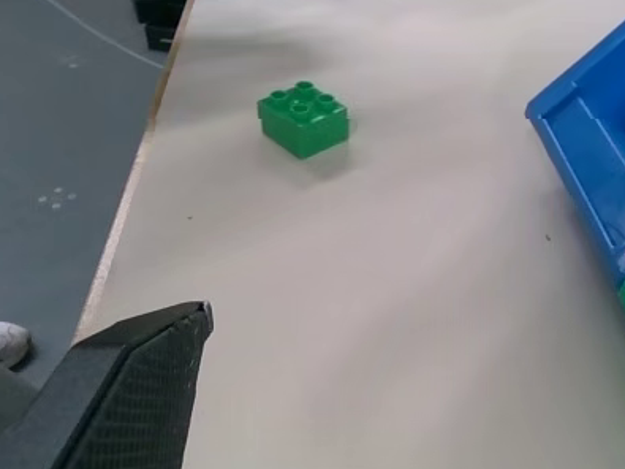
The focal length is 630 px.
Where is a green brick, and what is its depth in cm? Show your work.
Position in the image: (304, 118)
Endpoints: (265, 133), (344, 105)
Span in pixels = sqrt((344 - 265)^2 + (133 - 105)^2) = 84 px
Physical span ≈ 4.1 cm
Depth = focal length * physical span / span in pixels = 630 * 4.1 / 84 = 30.8 cm
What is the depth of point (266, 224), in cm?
26.8
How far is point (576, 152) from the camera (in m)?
0.257
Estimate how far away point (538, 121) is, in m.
0.284
